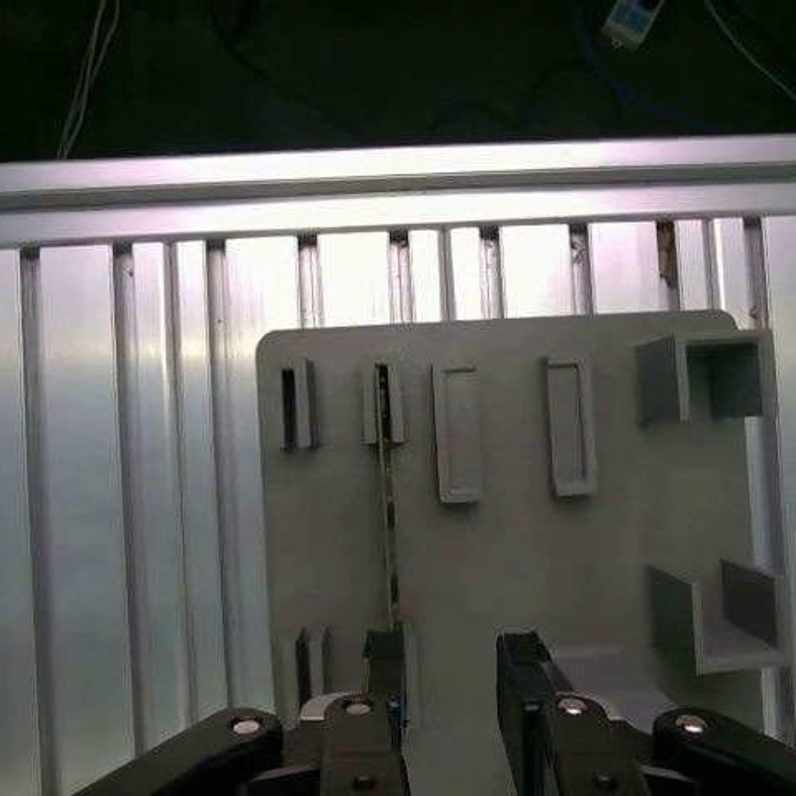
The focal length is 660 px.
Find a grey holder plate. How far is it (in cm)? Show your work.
Pixel: (513, 563)
Edges: (269, 569), (749, 545)
Apparent size = sqrt((749 - 269)^2 + (569 - 545)^2) = 481 px
True size ≈ 20.5 cm
Depth = focal length * true size / apparent size = 660 * 20.5 / 481 = 28.1 cm
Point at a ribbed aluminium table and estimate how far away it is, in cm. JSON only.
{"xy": [83, 498], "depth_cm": 27.8}
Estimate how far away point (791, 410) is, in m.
0.291
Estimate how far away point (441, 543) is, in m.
0.275
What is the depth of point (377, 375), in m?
0.252
